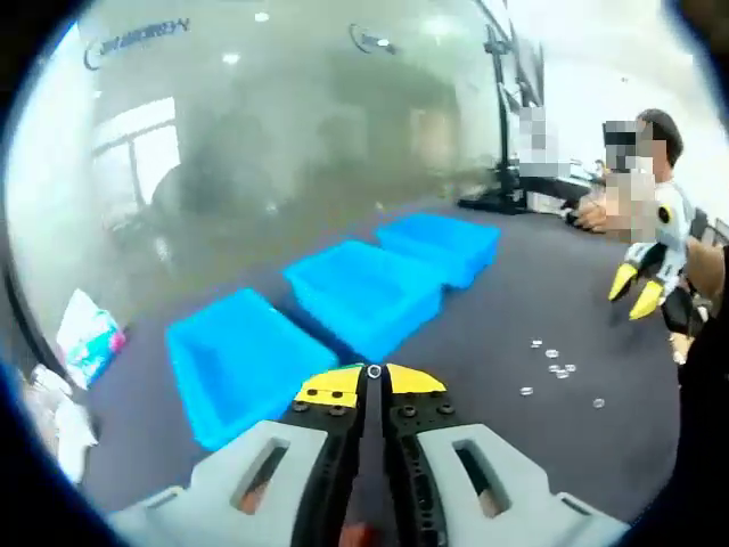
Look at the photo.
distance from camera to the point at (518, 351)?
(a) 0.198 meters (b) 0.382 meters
(a)
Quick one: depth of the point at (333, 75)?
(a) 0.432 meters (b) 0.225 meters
(a)
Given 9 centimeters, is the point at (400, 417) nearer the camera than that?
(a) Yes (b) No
(a)
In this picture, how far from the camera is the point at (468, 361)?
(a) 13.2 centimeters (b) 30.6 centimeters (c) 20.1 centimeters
(c)
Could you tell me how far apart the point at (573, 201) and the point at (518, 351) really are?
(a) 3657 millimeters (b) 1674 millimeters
(b)
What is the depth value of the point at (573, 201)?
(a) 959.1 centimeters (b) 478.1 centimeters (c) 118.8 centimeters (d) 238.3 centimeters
(c)
